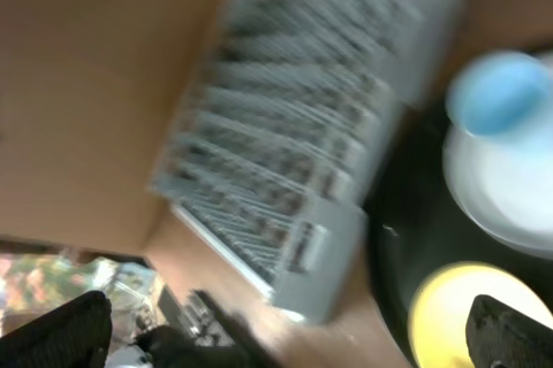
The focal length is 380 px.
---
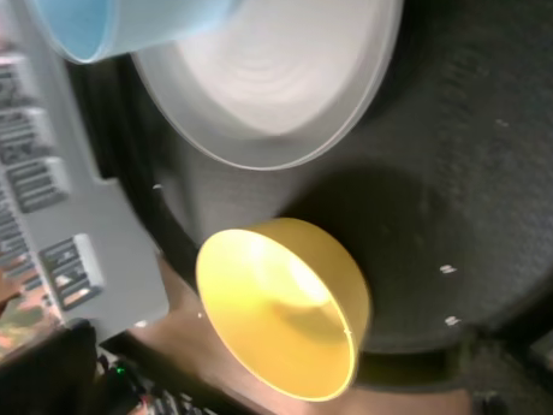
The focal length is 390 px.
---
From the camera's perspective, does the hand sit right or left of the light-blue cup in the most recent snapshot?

Right

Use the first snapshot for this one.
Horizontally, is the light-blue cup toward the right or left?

Right

